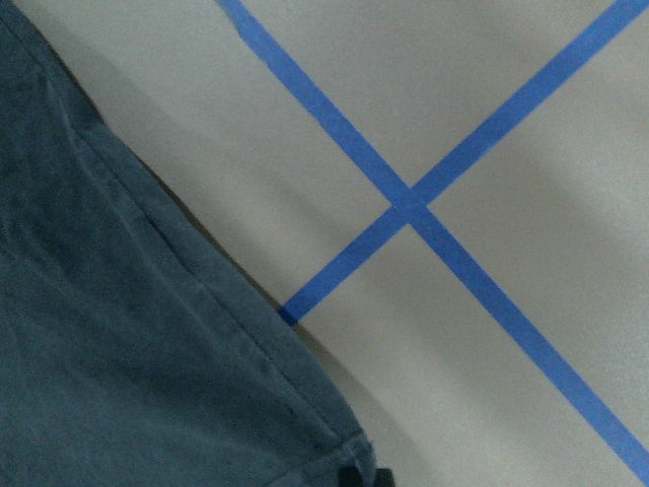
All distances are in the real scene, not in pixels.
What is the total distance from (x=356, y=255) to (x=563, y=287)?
85 mm

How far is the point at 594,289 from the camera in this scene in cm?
19.0

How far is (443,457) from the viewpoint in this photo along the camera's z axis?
8.04 inches

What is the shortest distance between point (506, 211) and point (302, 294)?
0.09 m

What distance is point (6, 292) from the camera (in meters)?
0.21

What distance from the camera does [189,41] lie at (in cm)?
20.5

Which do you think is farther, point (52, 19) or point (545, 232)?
point (52, 19)

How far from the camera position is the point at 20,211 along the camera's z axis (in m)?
0.21

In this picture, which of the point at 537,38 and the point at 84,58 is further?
the point at 84,58

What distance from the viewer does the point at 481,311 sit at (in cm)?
19.7

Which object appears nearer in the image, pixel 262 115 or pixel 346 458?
pixel 346 458

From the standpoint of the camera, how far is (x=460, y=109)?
0.19 meters

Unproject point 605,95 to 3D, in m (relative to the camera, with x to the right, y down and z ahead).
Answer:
(0.110, -0.057, 0.183)

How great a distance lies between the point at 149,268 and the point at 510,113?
6.46 inches

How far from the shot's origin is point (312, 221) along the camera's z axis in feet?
0.67

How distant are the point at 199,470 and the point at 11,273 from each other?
12.3 centimetres

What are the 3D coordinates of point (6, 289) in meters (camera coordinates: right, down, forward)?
(-0.147, 0.022, 0.215)

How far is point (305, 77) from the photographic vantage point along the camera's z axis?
7.82 inches

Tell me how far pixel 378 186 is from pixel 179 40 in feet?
0.35

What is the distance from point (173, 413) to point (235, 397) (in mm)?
30

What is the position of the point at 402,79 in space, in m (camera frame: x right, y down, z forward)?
(0.031, -0.067, 0.193)
